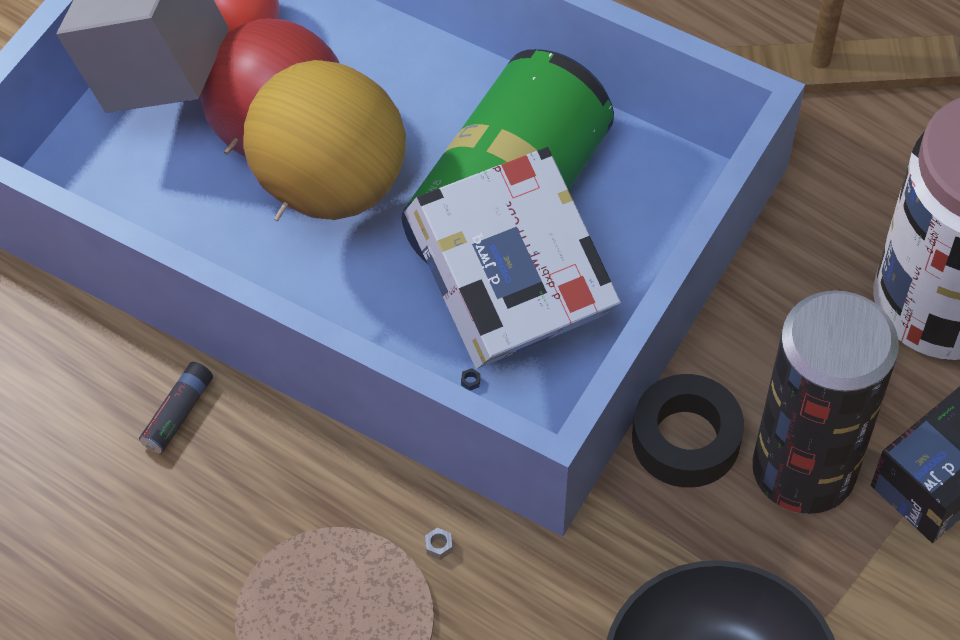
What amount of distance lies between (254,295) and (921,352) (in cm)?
34.8

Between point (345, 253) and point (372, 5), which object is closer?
point (345, 253)

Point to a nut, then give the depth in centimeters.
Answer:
(470,374), 110.2 centimeters

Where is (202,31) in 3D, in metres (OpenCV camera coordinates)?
(-0.146, -0.152, 1.117)

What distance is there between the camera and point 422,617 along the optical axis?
1.03 m

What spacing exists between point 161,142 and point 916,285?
16.60 inches

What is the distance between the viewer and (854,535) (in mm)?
1059

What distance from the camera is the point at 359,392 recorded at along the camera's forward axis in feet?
3.45

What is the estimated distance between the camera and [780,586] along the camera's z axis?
39.93 inches

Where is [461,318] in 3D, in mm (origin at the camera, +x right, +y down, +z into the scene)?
(-9, -1, 1049)

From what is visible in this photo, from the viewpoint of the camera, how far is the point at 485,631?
103.3 cm

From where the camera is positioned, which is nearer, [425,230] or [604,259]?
[425,230]

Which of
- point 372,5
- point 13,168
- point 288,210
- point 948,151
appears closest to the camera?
point 948,151

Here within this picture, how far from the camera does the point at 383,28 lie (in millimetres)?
1225

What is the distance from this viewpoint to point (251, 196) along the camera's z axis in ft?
3.82

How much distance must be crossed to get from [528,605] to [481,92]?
31.4 centimetres

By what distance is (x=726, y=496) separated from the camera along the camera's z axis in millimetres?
1071

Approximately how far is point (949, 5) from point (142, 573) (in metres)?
0.57

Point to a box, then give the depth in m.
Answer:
(511, 257), 1.048 m
